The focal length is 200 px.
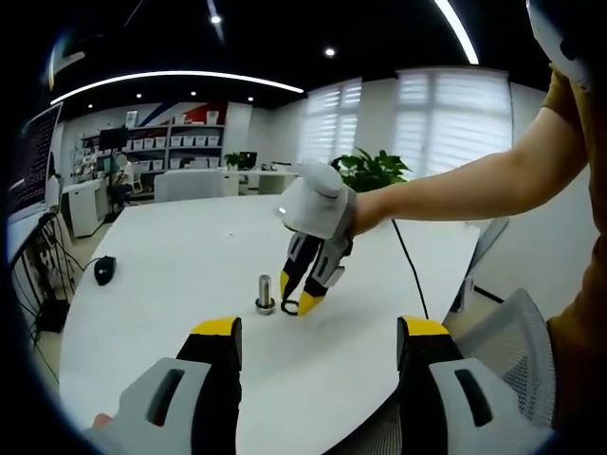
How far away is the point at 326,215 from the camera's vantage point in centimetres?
20.7

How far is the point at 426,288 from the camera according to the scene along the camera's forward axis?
44.3cm

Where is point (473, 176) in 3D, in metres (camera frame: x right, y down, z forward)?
(0.206, -0.072, 0.187)

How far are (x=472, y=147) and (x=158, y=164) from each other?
4.630 m

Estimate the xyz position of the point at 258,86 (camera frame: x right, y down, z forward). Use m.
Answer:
(-1.115, -3.063, 3.274)

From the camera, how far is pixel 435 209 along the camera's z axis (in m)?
0.223

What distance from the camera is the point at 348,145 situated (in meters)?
2.768

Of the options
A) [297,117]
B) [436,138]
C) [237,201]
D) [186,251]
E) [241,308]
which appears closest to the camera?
[241,308]

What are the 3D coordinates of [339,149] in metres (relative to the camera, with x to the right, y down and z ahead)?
(0.424, -1.307, 2.917)

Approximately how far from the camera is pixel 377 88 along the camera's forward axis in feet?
7.200

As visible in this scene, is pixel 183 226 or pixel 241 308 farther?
pixel 183 226

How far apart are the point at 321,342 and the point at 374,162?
0.847 meters

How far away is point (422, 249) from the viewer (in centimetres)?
71.7

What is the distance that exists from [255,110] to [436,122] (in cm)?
378.5

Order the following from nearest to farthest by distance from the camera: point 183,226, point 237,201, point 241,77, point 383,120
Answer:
point 183,226, point 237,201, point 383,120, point 241,77

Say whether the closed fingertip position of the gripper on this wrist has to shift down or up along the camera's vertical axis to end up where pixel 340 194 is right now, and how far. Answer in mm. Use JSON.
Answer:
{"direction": "up", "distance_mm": 99}

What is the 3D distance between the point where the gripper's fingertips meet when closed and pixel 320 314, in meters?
0.233

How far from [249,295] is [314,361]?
17.7 centimetres

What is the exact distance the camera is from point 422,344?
0.072 metres

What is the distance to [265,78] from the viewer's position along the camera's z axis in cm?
293.8

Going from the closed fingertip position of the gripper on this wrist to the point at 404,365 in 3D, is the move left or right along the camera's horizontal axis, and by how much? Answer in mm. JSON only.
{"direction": "right", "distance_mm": 41}

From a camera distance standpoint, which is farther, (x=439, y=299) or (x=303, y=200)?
(x=439, y=299)

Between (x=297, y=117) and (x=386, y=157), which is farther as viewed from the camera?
(x=297, y=117)

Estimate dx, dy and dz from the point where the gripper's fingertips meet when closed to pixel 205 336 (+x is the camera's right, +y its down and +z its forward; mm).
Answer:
(-56, -8, -36)

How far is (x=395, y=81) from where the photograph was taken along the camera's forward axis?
196.6 cm

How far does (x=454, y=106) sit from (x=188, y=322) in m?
2.661

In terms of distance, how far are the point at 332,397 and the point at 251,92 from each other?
4.871m
